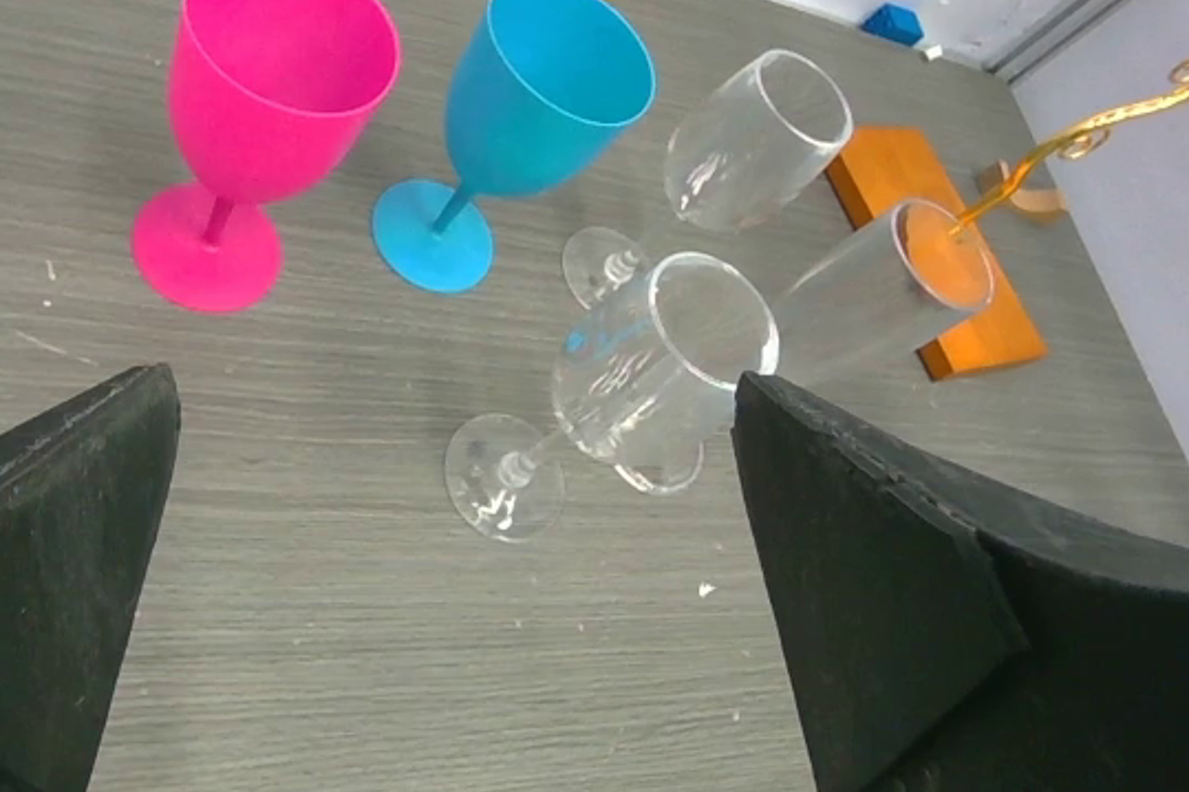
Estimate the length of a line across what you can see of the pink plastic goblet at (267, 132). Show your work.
Physical size ≈ 7.0 cm
Opposite edges: (171, 112), (348, 150)
Size in the image = √((348 - 171)² + (150 - 112)²) = 181 px
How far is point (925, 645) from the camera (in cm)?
8.8
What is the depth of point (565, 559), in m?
0.482
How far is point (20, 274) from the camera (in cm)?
43.5
